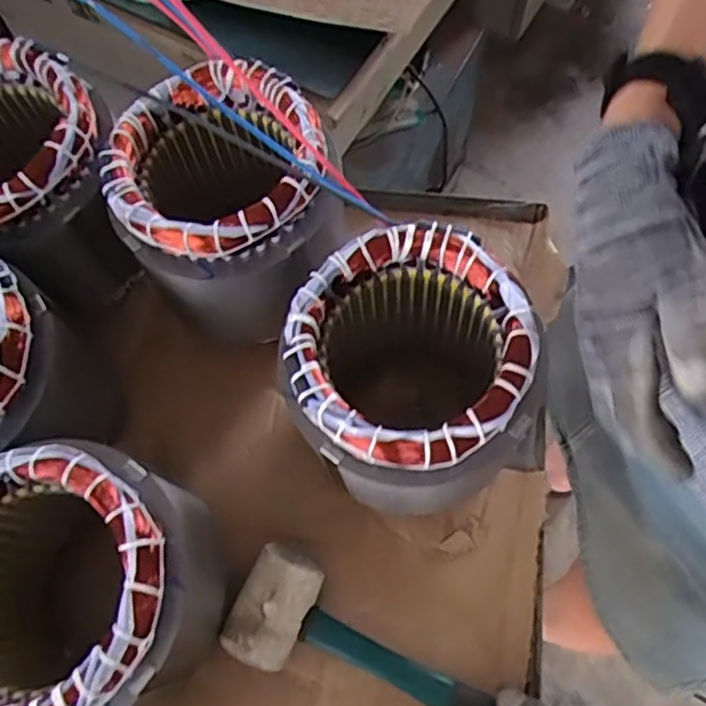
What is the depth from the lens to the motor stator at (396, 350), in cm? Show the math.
Edge pixels: (416, 221), (414, 515)
Physical span parallel to the image plane ≈ 18.8 cm
Span in the image = √((416 - 414)² + (515 - 221)²) = 294 px
Focal length ≈ 650 px
Distance = focal length × physical span / span in the image = 650 × 18.8 / 294 = 41.6 cm
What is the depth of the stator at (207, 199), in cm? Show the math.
Edge pixels: (238, 58), (236, 341)
Physical span parallel to the image plane ≈ 20.3 cm
Span in the image = √((238 - 236)² + (341 - 58)²) = 283 px
Distance = focal length × physical span / span in the image = 650 × 20.3 / 283 = 46.6 cm
